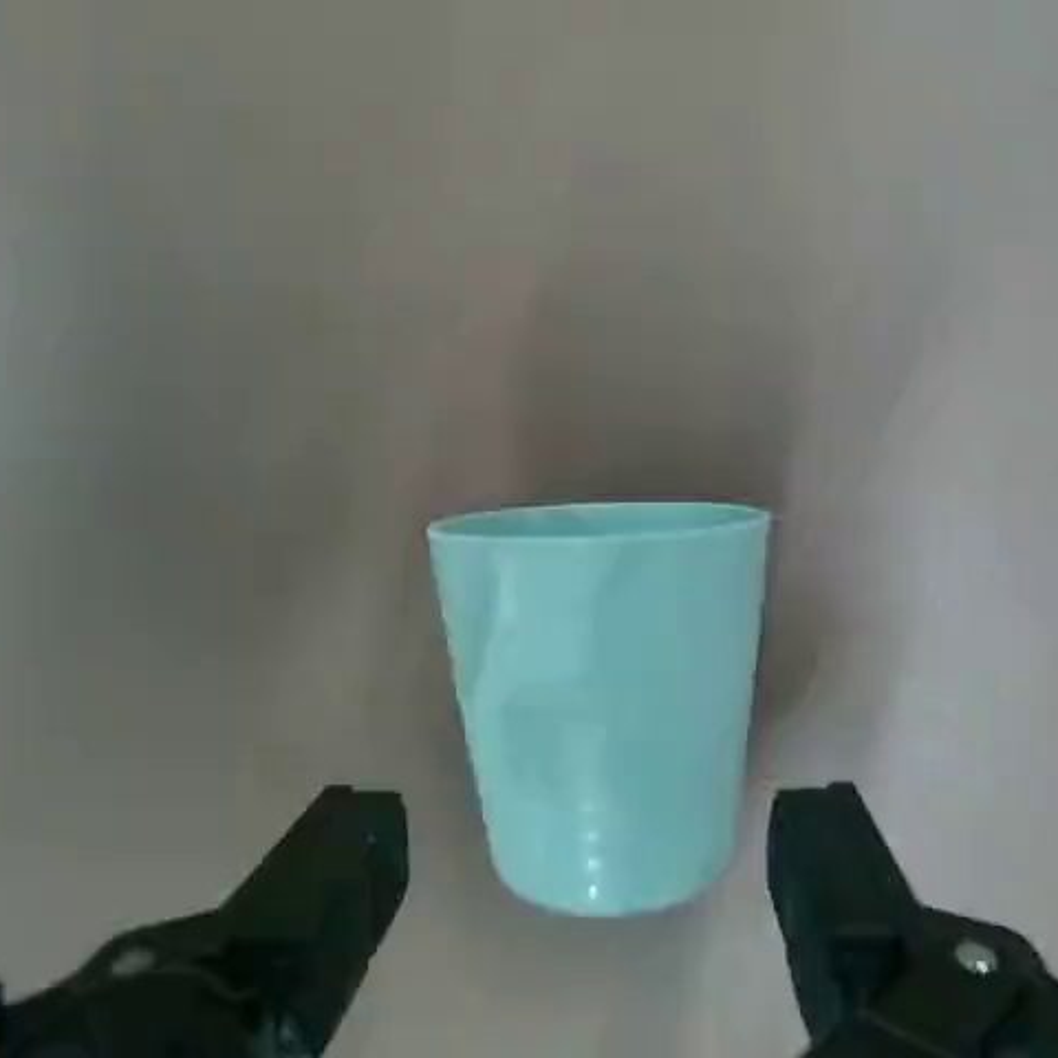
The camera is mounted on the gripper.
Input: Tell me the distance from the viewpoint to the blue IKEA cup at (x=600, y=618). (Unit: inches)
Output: Approx. 6.4 in
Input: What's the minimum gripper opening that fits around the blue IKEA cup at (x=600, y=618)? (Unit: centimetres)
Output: Approx. 6.2 cm
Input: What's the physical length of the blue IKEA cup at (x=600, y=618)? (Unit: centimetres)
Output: Approx. 9.6 cm
